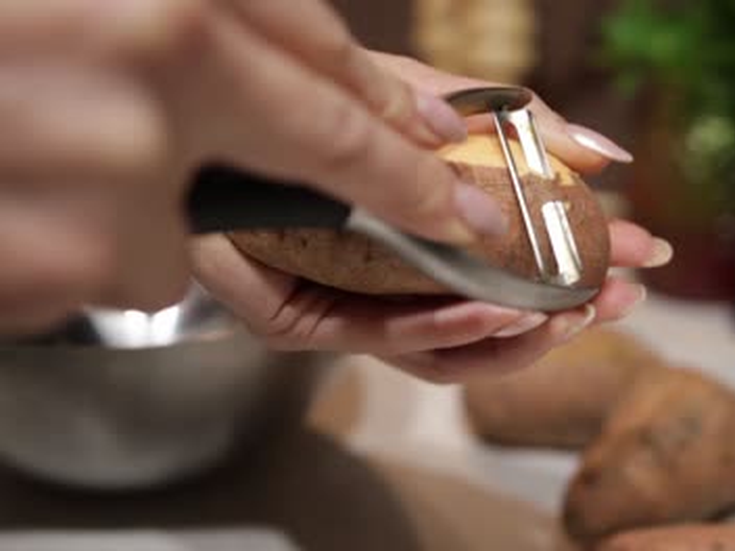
viewer distance to point (268,203) ... 54.0 centimeters.
the peeled potato at pixel (502,253) camera depth ... 62.2 centimeters.
the vegetable peeler range from camera ... 55.6 centimeters.
point (397,430) camera distance ... 92.5 centimeters.
the peeled potato at pixel (502,253) / the vegetable peeler at pixel (424,255) distance ... 7.0 centimeters.
depth of point (679,276) ... 108.8 centimeters.
depth reading for point (435,32) ... 111.7 centimeters.
